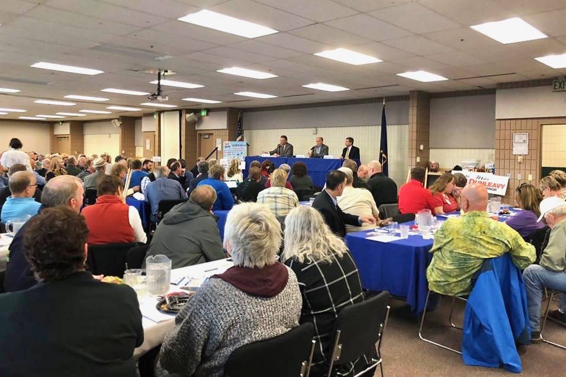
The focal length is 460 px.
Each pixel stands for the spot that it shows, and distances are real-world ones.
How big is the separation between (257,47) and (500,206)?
415 cm

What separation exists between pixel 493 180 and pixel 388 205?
534 cm

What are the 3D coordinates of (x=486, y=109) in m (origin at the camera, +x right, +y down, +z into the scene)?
(4.73, -1.83, 10.62)

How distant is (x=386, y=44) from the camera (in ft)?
21.1

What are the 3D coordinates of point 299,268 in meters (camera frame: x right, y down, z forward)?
(0.08, 0.39, 2.21)

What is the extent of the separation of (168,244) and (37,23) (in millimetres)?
4171

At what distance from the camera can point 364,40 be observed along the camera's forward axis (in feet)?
20.5

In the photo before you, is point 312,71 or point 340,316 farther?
point 312,71

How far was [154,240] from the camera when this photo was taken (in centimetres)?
323

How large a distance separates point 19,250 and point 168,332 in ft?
3.02

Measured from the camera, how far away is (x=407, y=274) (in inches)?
150

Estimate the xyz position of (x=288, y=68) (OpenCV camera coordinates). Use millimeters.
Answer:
(92, -2199, 8352)

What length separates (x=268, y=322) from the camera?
1810 mm

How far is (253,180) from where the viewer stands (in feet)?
21.0

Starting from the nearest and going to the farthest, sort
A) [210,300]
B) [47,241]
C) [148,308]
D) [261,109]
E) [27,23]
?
[47,241] → [210,300] → [148,308] → [27,23] → [261,109]

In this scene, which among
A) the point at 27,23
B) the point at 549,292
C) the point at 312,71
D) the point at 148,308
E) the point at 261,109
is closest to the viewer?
the point at 148,308

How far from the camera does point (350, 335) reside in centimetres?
211

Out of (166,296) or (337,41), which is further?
(337,41)

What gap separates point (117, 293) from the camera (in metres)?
1.51

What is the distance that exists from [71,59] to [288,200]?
5184 mm

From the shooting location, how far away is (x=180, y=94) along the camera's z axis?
40.2ft

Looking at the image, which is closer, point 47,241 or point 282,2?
point 47,241

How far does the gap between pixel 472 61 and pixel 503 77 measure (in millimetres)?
1864
